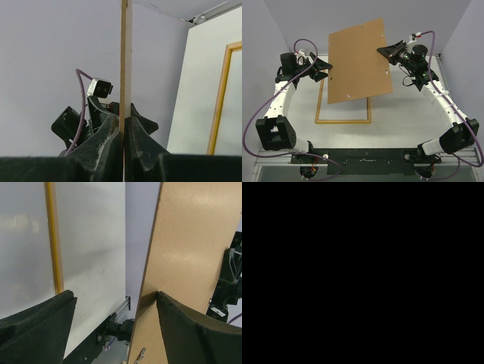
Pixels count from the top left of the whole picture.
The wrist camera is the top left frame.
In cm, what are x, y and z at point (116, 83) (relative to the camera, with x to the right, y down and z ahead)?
(-1.7, -2.6, 80.4)

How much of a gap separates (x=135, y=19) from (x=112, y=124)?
30.07 inches

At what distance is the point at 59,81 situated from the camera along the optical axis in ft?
2.460

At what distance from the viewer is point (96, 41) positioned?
0.784 m

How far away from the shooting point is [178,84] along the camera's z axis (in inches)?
33.30

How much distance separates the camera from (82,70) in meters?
0.772

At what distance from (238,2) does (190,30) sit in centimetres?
23.4

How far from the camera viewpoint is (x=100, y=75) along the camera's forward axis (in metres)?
0.790

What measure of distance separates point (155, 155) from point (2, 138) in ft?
2.474

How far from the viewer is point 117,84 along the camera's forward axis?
2.643 feet

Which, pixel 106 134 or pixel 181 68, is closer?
pixel 106 134

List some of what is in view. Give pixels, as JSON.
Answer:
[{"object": "board", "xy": [126, 48]}]

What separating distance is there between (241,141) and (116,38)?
534 millimetres

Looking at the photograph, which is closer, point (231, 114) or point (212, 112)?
point (231, 114)

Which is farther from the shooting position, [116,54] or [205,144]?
[116,54]

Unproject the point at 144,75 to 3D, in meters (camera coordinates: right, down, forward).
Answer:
(0.093, -0.060, 0.840)

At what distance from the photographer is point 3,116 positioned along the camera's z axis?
703 millimetres

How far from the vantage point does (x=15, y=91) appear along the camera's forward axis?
28.01 inches
